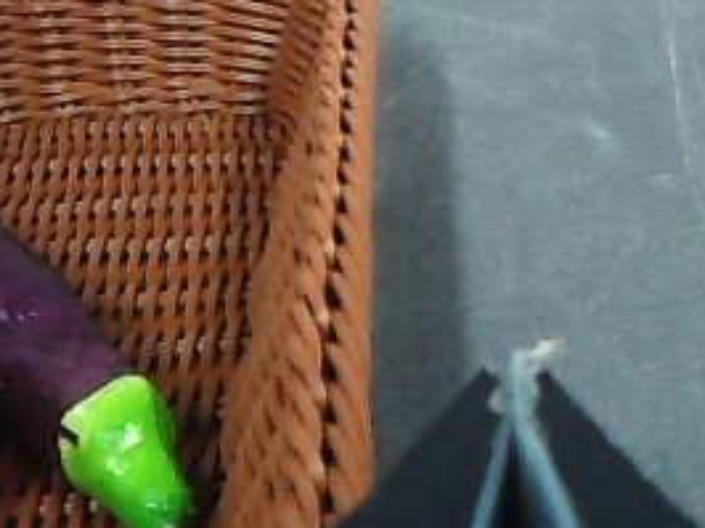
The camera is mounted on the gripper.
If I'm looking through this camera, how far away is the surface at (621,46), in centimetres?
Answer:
42.1 centimetres, roughly.
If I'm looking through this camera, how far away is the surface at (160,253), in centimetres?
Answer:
34.0 centimetres, roughly.
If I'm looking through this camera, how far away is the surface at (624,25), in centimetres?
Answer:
43.4 centimetres, roughly.
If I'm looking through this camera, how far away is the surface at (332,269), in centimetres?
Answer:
24.6 centimetres, roughly.
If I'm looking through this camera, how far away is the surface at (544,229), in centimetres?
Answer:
34.4 centimetres, roughly.
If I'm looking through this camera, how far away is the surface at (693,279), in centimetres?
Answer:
32.0 centimetres, roughly.
